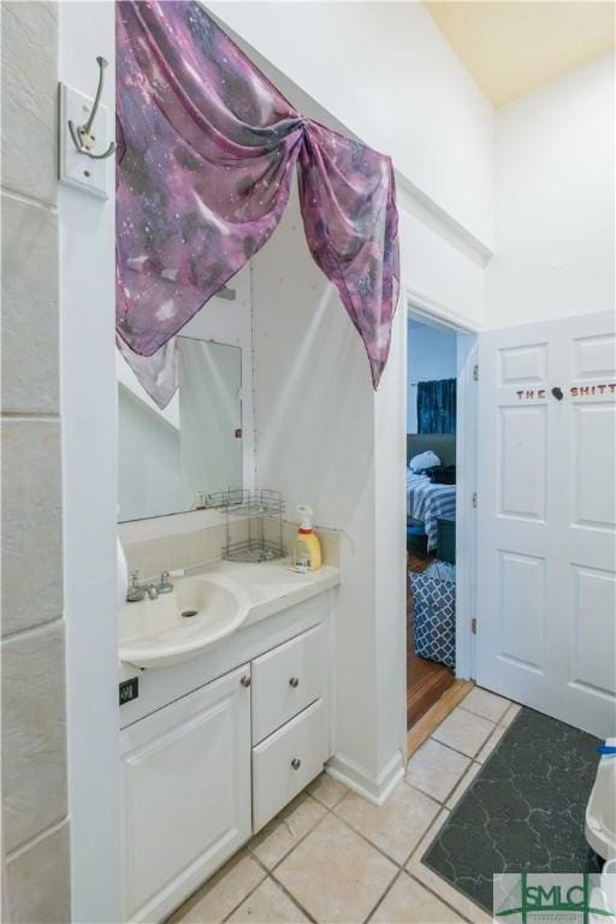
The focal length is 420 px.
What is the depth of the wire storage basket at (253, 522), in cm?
190.8
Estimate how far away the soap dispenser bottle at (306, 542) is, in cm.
168.2
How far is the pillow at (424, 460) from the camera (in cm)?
512.5
